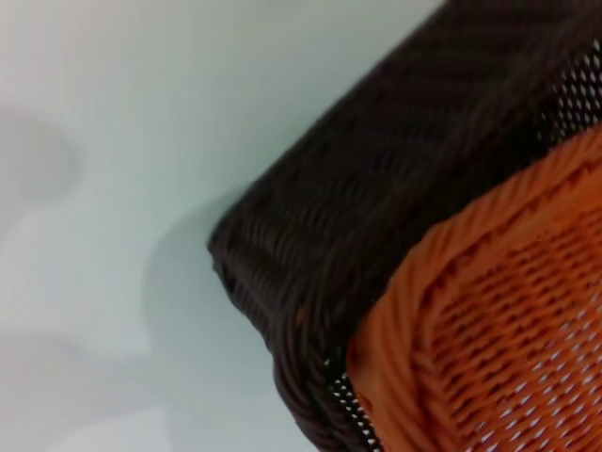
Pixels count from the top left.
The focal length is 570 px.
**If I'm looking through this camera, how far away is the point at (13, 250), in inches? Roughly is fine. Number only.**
9

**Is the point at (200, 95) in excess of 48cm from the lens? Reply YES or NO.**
NO

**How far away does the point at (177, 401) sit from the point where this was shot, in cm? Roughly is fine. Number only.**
30

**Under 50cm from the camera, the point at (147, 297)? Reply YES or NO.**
YES

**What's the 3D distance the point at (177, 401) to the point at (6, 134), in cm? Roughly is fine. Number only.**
16

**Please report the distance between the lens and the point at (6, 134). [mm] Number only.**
204

